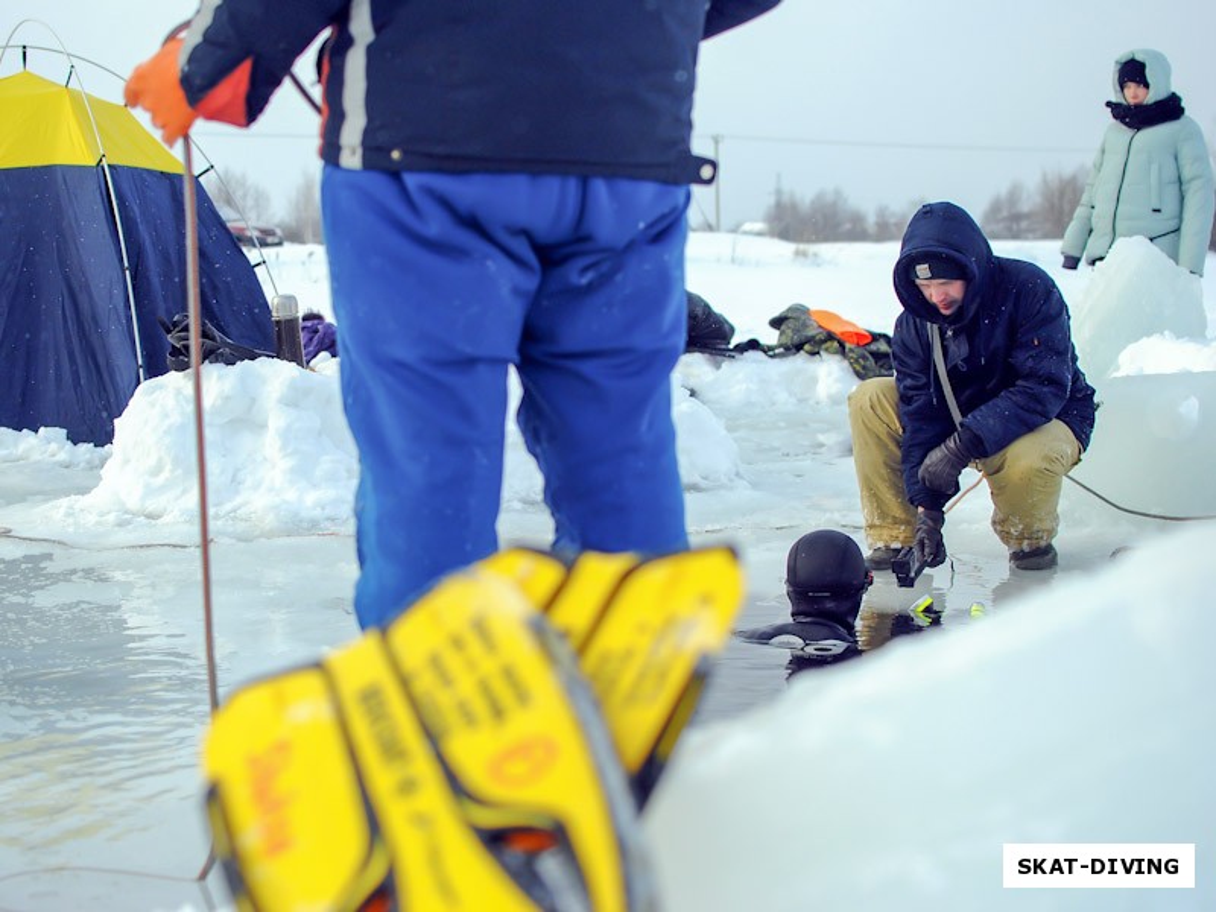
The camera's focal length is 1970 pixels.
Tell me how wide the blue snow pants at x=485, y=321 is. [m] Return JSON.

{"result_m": 0.51}

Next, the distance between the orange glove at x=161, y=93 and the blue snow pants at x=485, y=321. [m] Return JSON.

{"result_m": 0.53}

